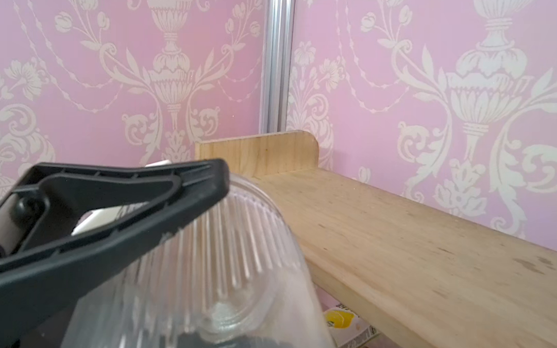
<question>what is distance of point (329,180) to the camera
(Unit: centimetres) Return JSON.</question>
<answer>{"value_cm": 49.4}</answer>
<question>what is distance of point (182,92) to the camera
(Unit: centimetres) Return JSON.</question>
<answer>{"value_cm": 57.0}</answer>
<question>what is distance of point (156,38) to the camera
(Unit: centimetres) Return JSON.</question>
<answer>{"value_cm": 52.1}</answer>
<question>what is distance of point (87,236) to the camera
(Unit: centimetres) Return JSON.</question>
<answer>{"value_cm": 8.0}</answer>
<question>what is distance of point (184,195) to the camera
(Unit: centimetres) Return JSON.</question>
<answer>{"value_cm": 9.1}</answer>
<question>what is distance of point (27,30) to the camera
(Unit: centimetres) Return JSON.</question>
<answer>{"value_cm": 40.0}</answer>
